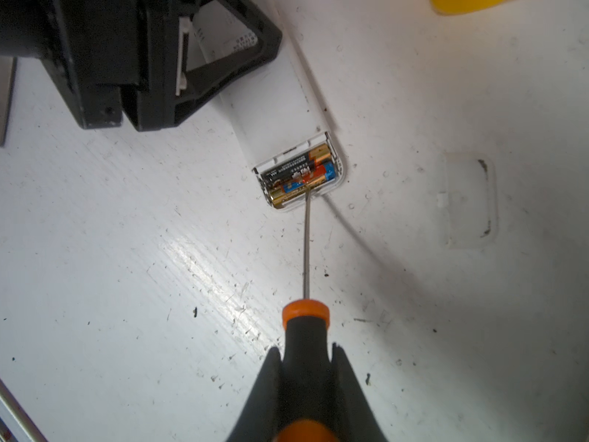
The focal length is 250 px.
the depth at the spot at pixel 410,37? 6.1 in
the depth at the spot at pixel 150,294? 6.8 in
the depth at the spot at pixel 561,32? 5.6 in
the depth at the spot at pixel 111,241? 7.0 in
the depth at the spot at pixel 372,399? 6.0 in
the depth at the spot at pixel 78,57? 3.2 in
